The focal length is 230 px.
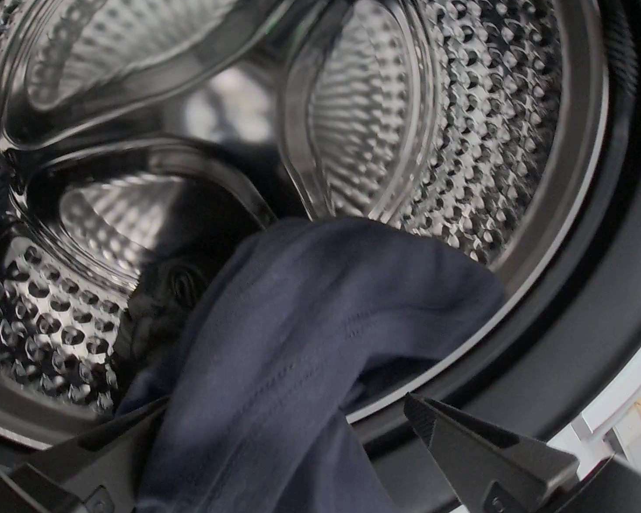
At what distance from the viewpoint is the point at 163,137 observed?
0.532 feet

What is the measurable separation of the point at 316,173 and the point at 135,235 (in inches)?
8.78

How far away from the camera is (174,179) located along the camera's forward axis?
0.19m

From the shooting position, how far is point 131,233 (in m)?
0.21

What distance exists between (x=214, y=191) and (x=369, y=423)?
233 millimetres

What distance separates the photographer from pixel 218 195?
0.21m

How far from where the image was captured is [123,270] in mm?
224

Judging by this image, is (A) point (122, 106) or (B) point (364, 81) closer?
(A) point (122, 106)

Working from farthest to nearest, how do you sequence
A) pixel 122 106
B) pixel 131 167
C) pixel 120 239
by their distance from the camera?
pixel 120 239 → pixel 131 167 → pixel 122 106

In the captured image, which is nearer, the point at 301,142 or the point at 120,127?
the point at 120,127

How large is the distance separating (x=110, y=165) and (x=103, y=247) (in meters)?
0.11

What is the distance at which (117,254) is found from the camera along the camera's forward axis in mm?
215

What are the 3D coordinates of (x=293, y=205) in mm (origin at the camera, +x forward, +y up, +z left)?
(252, 58, 30)

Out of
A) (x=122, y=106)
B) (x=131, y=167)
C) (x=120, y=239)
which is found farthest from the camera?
(x=120, y=239)

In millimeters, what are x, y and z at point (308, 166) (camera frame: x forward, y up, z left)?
(240, 98, 11)

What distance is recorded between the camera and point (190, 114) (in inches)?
6.41

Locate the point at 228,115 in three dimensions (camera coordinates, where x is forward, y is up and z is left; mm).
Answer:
(177, 128, 78)

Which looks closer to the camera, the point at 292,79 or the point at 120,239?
the point at 292,79

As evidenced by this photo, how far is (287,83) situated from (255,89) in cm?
2.9

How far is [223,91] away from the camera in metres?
0.16

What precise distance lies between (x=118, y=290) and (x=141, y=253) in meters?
0.06

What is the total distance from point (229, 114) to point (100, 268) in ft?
0.77

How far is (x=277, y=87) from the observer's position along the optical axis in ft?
0.58
